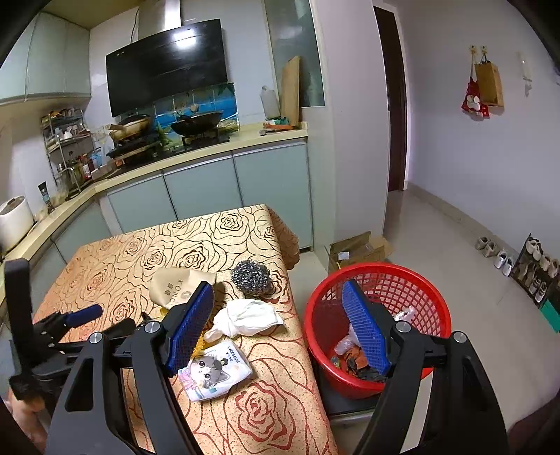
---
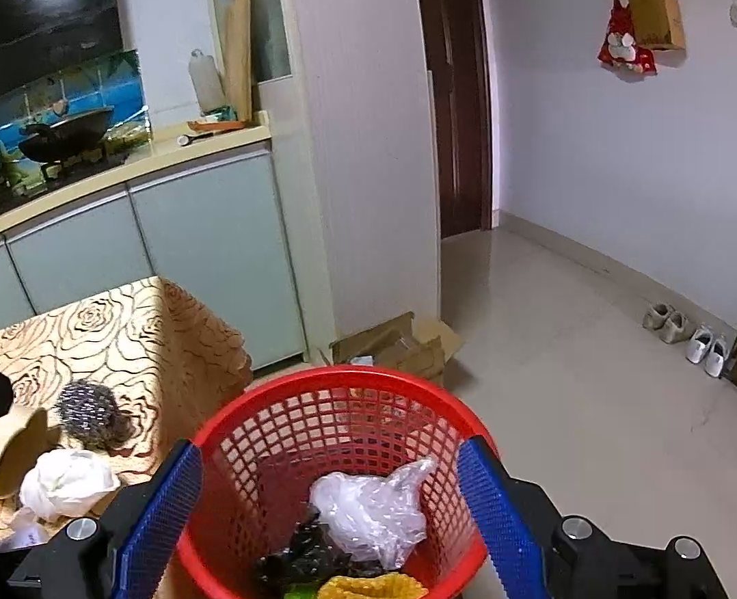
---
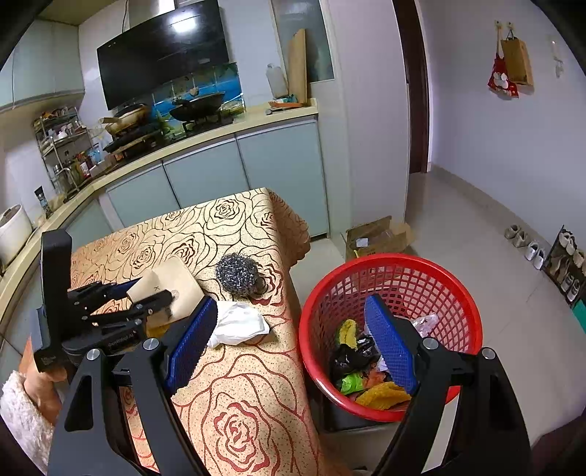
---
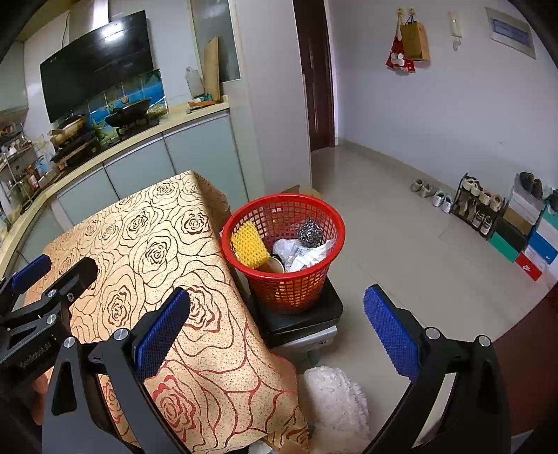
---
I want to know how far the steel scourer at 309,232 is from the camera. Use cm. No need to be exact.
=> around 39 cm
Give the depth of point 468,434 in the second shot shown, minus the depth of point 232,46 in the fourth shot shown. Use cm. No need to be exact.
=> -45 cm
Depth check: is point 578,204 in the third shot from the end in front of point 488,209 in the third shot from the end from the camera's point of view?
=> yes
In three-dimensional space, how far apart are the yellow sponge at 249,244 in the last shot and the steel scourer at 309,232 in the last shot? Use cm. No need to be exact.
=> around 11 cm
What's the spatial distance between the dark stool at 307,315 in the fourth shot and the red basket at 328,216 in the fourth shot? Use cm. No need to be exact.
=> around 21 cm
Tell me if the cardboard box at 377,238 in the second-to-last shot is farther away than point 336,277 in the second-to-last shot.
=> yes
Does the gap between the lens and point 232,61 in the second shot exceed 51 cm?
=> yes
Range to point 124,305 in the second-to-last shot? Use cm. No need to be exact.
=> around 27 cm
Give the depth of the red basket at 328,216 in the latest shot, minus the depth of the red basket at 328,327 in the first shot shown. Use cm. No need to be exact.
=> 6 cm
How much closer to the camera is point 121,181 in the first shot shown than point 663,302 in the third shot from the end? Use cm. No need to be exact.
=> 64 cm
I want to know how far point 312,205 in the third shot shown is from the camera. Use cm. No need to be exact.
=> around 122 cm
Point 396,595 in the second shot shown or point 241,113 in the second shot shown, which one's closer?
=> point 396,595 in the second shot shown
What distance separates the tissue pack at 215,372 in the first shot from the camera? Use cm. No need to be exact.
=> around 18 cm
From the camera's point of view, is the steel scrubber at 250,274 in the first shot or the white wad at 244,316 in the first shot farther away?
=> the steel scrubber
